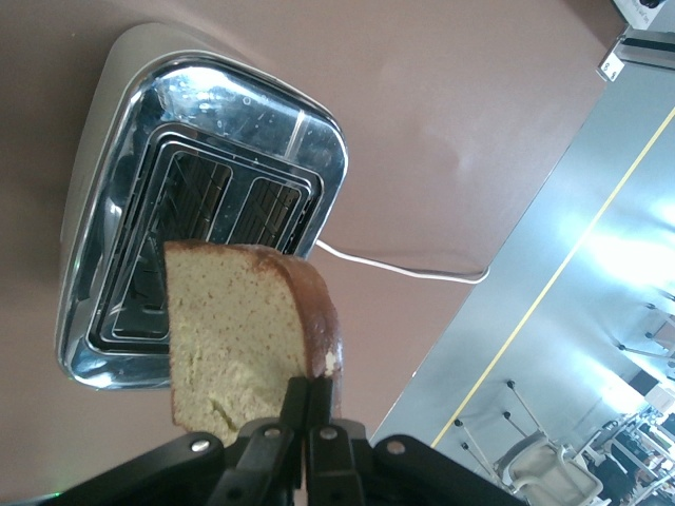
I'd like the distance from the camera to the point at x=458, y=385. 294.3 centimetres
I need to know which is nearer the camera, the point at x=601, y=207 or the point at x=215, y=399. the point at x=215, y=399
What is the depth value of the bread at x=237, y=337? 17.8 centimetres
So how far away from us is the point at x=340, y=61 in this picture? 43.8 centimetres
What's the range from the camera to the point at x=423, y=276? 69.5 centimetres
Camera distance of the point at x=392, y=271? 66.1 centimetres
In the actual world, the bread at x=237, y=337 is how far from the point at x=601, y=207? 297.1 centimetres
